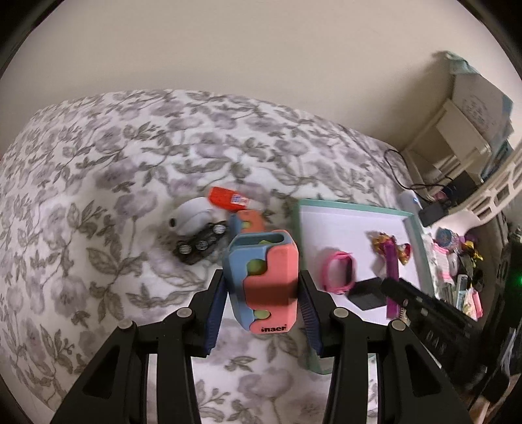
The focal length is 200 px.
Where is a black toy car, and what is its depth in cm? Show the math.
Position in the image: (191, 250)
Endpoints: (197, 233), (210, 254)
Span in the image = sqrt((210 - 197)^2 + (254 - 233)^2) = 25 px
Real span: about 2.7 cm
Depth = focal length * real span / span in the image = 200 * 2.7 / 25 = 21.6 cm
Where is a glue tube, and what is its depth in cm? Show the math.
Position in the image: (227, 199)
Endpoints: (209, 192), (255, 209)
Span in the image = sqrt((255 - 209)^2 + (209 - 192)^2) = 49 px
Real span: about 6.5 cm
Depth = focal length * real span / span in the image = 200 * 6.5 / 49 = 26.5 cm
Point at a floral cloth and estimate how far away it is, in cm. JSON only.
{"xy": [97, 173], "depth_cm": 23.6}
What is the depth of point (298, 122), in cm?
40.9
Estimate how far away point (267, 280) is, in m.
0.106
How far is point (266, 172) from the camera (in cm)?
31.0
